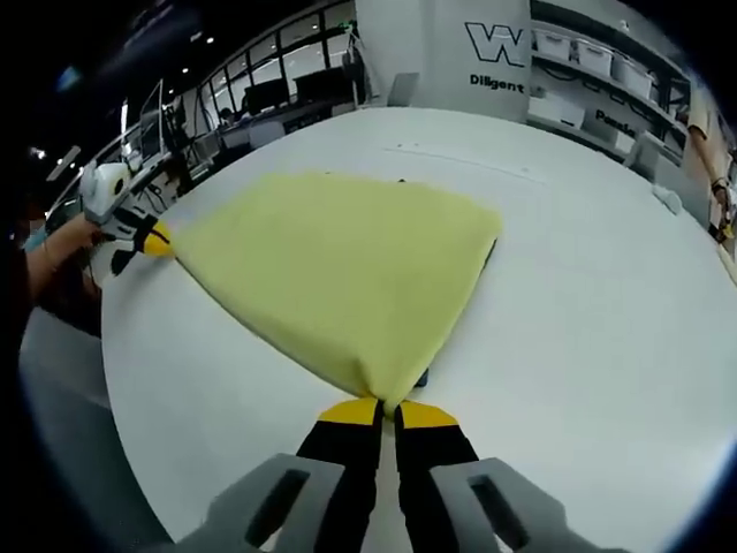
**Question:** What's the depth of point (544,363) in this frame?
a) 217 mm
b) 383 mm
c) 123 mm
**Answer:** c

**Question:** Tell me the distance between point (544,363) and point (458,356).
a) 100 mm
b) 58 mm
**Answer:** b

**Question:** i need the depth for point (210,446)
a) 102 mm
b) 11 mm
c) 23 mm
d) 48 mm
**Answer:** a

**Question:** Quick one: depth of point (458,356)?
a) 239 mm
b) 135 mm
**Answer:** b

**Question:** i need the depth for point (532,279)
a) 764 mm
b) 358 mm
c) 1632 mm
d) 168 mm
**Answer:** d

**Question:** Camera-to-point (282,351) range?
a) 85 mm
b) 28 mm
c) 148 mm
d) 49 mm
**Answer:** c

**Question:** Tell me by how much point (317,258) is farther from the camera than point (313,331).
a) 42 mm
b) 29 mm
**Answer:** a

**Question:** How distant is point (313,331) from point (532,279)?
a) 168 mm
b) 46 mm
c) 88 mm
d) 24 mm
**Answer:** a

